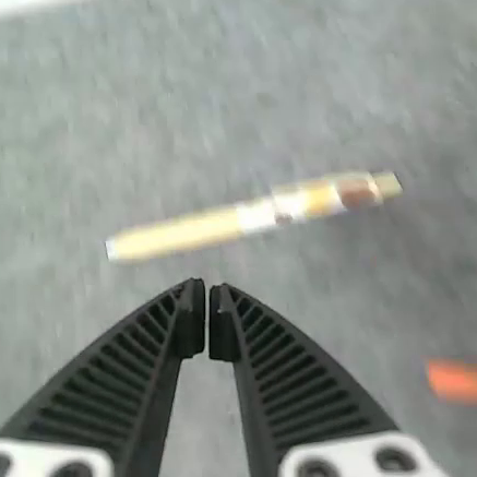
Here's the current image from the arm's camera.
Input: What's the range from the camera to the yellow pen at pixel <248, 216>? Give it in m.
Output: I'd say 0.255 m.
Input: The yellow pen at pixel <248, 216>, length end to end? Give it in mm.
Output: Approximately 155 mm.
